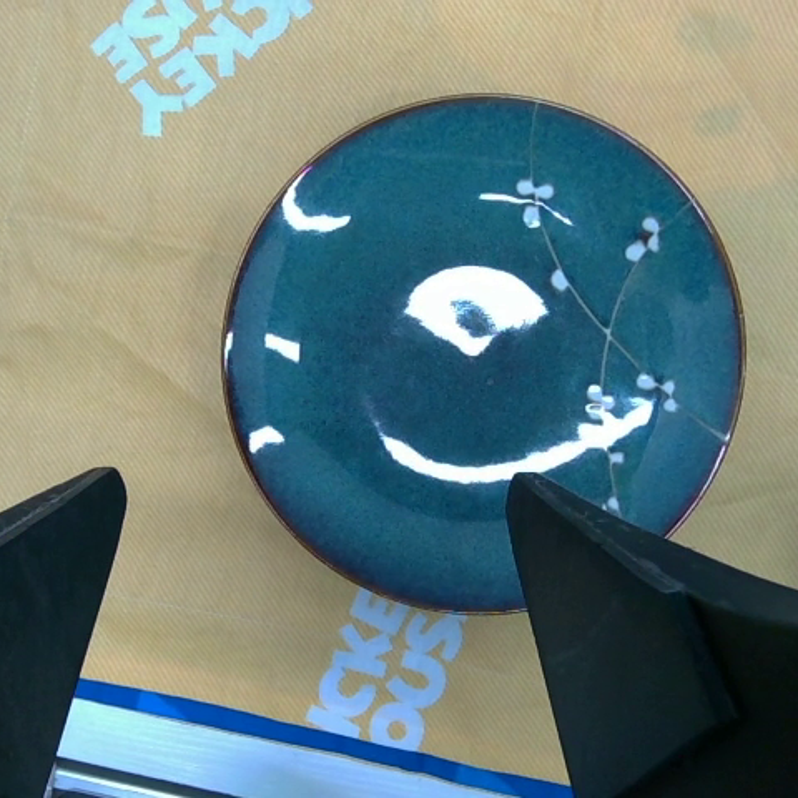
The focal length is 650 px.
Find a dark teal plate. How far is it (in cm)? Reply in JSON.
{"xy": [479, 349], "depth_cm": 28.6}
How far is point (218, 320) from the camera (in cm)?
29.4
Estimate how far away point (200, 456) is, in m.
0.298
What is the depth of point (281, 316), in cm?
27.7
